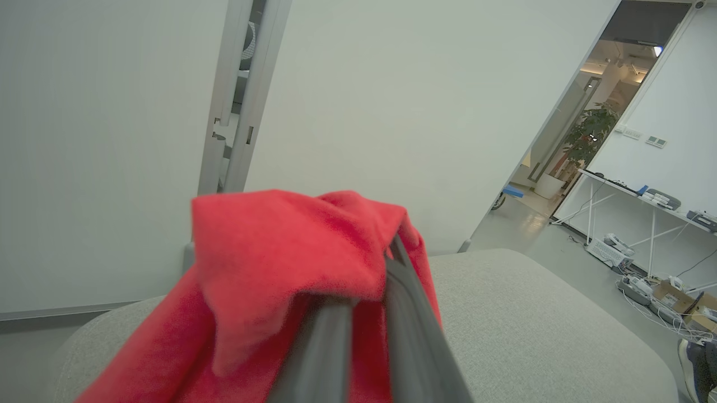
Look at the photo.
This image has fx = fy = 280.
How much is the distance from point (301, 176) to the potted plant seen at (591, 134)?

Roughly 459.4 centimetres.

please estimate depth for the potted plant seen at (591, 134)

Roughly 366.6 centimetres from the viewpoint.

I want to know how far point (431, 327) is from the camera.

The depth is 6.2 centimetres.

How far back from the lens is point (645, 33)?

274.2 centimetres from the camera.

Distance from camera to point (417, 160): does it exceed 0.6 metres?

yes

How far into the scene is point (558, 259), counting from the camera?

That's 242.7 centimetres.

